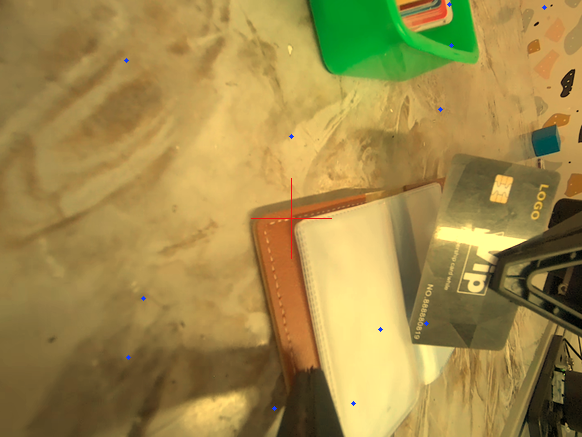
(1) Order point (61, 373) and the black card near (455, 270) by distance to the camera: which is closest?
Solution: Point (61, 373).
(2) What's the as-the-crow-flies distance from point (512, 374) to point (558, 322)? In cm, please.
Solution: Approx. 18.2 cm.
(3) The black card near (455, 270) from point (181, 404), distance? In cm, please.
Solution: Approx. 12.1 cm.
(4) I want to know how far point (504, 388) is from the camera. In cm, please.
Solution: Approx. 23.2 cm.
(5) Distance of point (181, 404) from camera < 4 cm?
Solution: No.
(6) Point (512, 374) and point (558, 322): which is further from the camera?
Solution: Point (512, 374).
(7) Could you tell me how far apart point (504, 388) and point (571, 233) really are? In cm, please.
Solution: Approx. 18.6 cm.
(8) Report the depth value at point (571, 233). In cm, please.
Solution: Approx. 12.2 cm.
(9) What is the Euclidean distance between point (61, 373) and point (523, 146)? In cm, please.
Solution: Approx. 51.8 cm.
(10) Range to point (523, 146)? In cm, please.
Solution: Approx. 38.1 cm.
